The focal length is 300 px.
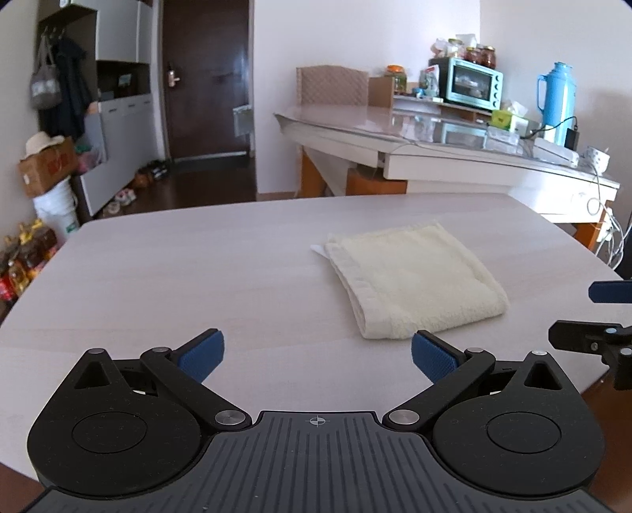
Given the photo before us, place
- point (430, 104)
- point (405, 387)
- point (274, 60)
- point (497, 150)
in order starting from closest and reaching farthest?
1. point (405, 387)
2. point (497, 150)
3. point (274, 60)
4. point (430, 104)

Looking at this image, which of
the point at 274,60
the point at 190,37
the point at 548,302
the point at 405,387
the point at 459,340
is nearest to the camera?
the point at 405,387

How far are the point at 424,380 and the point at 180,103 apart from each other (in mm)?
3667

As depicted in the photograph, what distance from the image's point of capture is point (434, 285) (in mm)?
240

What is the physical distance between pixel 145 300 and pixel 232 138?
10.952 feet

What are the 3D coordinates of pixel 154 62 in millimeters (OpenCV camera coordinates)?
(-1803, -2210, 2364)

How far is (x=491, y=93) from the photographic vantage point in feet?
4.873

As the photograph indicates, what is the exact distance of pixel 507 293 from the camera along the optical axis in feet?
0.824

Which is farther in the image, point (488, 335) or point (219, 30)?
point (219, 30)

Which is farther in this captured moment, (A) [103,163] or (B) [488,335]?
(A) [103,163]

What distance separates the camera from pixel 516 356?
0.607ft

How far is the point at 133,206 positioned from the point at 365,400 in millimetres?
2513

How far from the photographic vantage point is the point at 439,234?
12.19 inches

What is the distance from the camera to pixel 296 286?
26.2cm

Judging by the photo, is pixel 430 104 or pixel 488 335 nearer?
pixel 488 335

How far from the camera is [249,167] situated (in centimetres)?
286.3

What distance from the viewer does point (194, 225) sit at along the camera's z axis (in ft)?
1.197

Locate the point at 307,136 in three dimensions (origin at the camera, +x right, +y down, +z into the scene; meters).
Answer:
(-0.016, -0.242, 0.540)

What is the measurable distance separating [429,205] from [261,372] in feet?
1.212

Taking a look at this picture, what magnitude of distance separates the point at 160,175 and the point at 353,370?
10.207ft

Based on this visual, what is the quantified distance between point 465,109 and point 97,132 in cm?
265.5

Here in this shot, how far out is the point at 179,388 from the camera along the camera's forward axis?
73 millimetres

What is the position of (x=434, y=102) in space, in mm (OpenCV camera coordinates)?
(734, -977, 1537)
